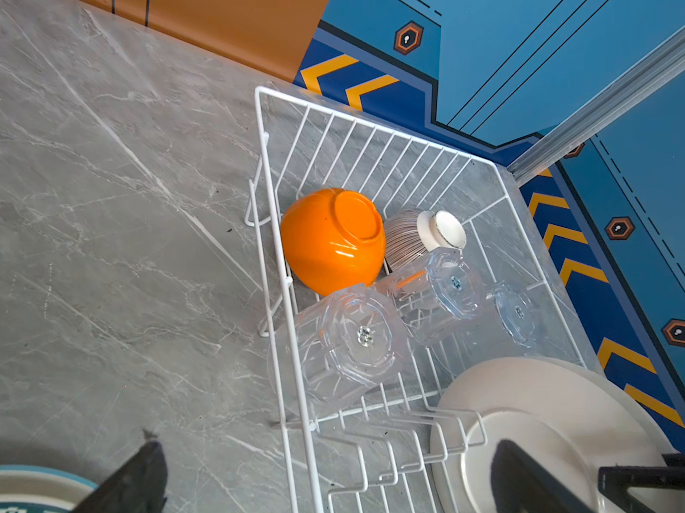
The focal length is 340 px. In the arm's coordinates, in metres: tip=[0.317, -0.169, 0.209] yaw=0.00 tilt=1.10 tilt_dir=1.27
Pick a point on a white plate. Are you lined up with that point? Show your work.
White plate: pixel (548, 407)
Going straight down, the gripper lands at: (190, 481)
Gap right in the image ≈ 0.245 m
Gap up in the image ≈ 0.047 m
Image right, in the arm's axes = (cos(yaw), sin(yaw)) = (cos(0.00), sin(0.00)) = (1.000, 0.000)
Image up, in the arm's axes = (-sin(yaw), cos(yaw)) = (0.000, 1.000)
Move = gap right * image right + gap up * image up = 0.245 * (1.000, 0.000) + 0.047 * (0.000, 1.000) = (0.245, 0.047) m
Target = tip + move = (0.317, -0.169) + (0.245, 0.047) = (0.562, -0.122) m
Length of the move = sqrt(0.245^2 + 0.047^2) = 0.249 m
Lined up (within 0.02 m)? 0.249 >= 0.02, so no
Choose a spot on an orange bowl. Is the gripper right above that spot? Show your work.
Orange bowl: pixel (331, 226)
Going straight down, the gripper lands at: (190, 481)
Gap right in the image ≈ 0.069 m
Gap up in the image ≈ 0.185 m
Image right, in the arm's axes = (cos(yaw), sin(yaw)) = (cos(0.00), sin(0.00)) = (1.000, 0.000)
Image up, in the arm's axes = (-sin(yaw), cos(yaw)) = (0.000, 1.000)
Move = gap right * image right + gap up * image up = 0.069 * (1.000, 0.000) + 0.185 * (0.000, 1.000) = (0.069, 0.185) m
Target = tip + move = (0.317, -0.169) + (0.069, 0.185) = (0.386, 0.016) m
Length of the move = sqrt(0.069^2 + 0.185^2) = 0.197 m
Lined up (within 0.02 m)? 0.197 >= 0.02, so no
